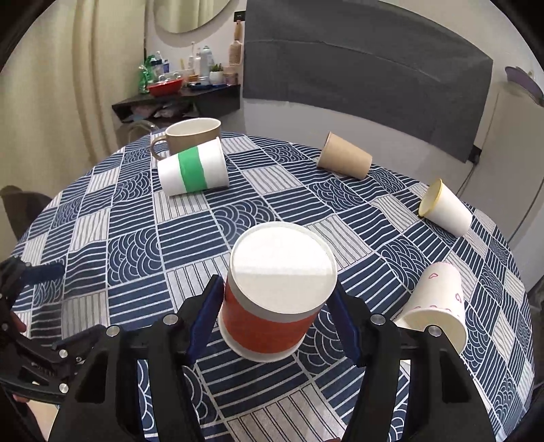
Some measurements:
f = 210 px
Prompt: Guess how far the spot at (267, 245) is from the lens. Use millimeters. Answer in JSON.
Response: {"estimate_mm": 109}

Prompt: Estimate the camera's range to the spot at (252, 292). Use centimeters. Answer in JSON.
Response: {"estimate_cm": 9.0}

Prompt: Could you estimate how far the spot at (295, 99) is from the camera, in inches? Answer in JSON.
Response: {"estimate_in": 32.4}

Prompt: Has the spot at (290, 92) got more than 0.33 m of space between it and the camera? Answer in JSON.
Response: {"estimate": true}

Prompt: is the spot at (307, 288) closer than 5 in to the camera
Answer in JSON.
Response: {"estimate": true}

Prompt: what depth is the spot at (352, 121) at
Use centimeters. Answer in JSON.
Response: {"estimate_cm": 79.6}

